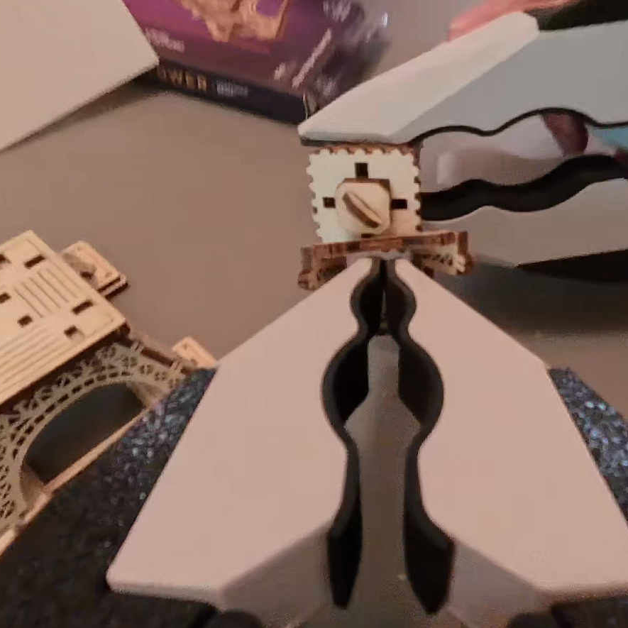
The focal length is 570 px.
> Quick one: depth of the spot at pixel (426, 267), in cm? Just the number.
14.7
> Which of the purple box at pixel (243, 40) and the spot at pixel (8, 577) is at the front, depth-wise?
spot at pixel (8, 577)
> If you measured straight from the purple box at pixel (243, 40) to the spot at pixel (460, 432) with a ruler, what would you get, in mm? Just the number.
251
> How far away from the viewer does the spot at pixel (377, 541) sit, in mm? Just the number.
163
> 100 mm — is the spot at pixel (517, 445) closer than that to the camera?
Yep.
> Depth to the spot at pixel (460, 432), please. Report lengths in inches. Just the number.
3.2
